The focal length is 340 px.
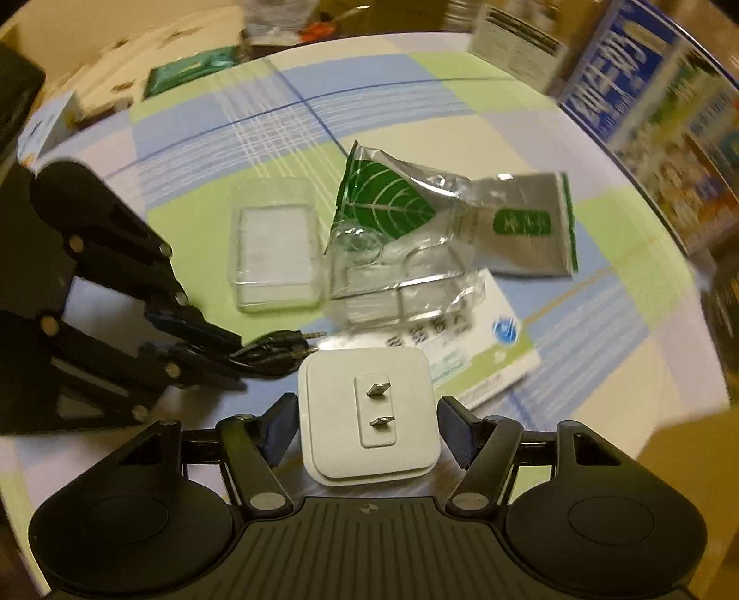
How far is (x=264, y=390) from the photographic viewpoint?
18.5 cm

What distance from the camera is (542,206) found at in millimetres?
216

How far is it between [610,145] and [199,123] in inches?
18.83

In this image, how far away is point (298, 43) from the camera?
2.325 feet

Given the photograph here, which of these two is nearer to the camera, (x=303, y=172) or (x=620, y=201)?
(x=303, y=172)

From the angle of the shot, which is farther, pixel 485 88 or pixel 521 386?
pixel 485 88

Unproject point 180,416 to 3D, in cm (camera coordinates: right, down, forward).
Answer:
(-10.6, 5.5, 17.0)

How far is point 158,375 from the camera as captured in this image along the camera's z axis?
13.2 cm

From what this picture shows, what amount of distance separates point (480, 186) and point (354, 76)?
0.224m

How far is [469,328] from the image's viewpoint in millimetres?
190

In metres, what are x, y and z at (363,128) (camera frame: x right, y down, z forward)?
(-0.004, -0.171, 0.277)

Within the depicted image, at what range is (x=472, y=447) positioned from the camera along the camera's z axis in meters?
0.099

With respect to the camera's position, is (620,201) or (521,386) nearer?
(521,386)

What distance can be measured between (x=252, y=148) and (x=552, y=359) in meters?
0.284

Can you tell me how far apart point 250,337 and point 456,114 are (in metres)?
0.297

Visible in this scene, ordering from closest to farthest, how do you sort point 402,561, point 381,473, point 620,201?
1. point 402,561
2. point 381,473
3. point 620,201

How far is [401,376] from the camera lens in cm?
13.5

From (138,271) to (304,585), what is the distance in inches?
5.90

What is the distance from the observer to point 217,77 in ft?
0.953

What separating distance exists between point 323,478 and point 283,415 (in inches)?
1.09

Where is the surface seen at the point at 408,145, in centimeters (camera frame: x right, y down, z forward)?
(3.5, -15.2, 27.5)

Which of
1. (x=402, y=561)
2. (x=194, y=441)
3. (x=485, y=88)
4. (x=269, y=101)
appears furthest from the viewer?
(x=485, y=88)

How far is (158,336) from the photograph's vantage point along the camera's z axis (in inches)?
7.29
